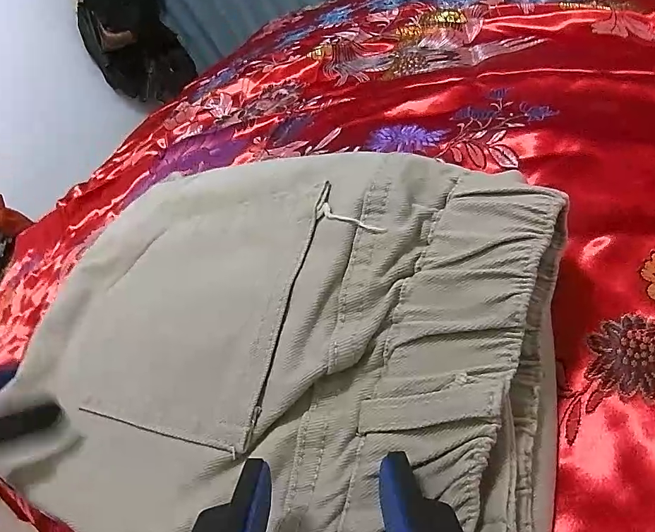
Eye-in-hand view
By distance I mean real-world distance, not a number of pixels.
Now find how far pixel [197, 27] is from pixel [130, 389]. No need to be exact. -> The distance of pixel [130, 389] from pixel [197, 27] is about 283 cm.
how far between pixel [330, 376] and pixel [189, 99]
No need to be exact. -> As the crow flies, pixel [330, 376] to pixel [189, 99] is 93 cm.
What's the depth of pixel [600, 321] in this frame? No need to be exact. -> Looking through the camera, pixel [600, 321] is about 13 cm away.
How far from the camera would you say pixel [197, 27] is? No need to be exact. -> Along the camera's viewing axis, pixel [197, 27] is 238 cm out.
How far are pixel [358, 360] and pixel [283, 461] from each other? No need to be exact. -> The direct distance between pixel [358, 360] and pixel [283, 461] works out to 4 cm.
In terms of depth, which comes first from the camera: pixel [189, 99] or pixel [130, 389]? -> Measured from the camera, the closer of pixel [189, 99] and pixel [130, 389] is pixel [130, 389].
